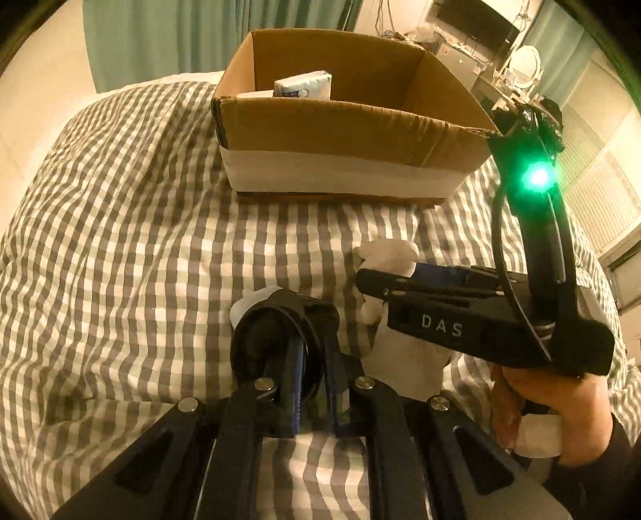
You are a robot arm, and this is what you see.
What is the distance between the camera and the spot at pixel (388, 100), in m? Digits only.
0.278
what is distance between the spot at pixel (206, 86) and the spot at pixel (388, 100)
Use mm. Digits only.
281
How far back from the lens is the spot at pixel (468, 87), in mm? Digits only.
1177
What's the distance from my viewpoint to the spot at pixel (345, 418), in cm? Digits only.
6.6
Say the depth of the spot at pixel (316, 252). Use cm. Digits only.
20.1
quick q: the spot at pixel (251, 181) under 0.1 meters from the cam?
Nope
